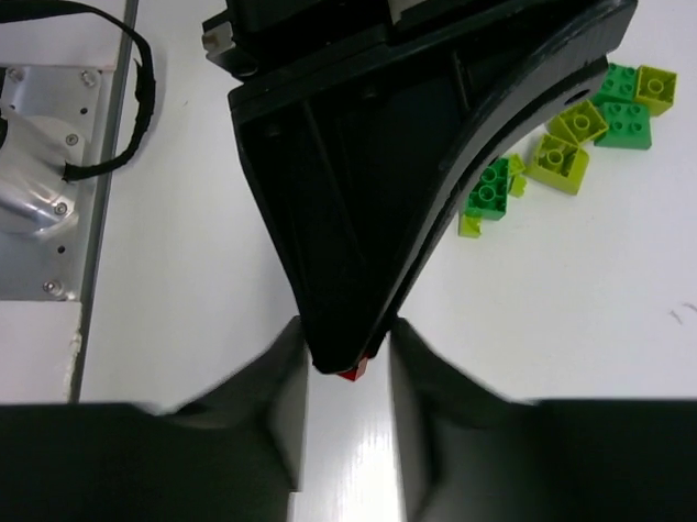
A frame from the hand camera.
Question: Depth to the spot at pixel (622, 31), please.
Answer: 100 mm

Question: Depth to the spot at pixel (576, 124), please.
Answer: 348 mm

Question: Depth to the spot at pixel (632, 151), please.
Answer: 369 mm

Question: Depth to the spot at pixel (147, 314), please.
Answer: 337 mm

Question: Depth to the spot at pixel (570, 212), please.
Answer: 357 mm

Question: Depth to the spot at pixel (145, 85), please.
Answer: 363 mm

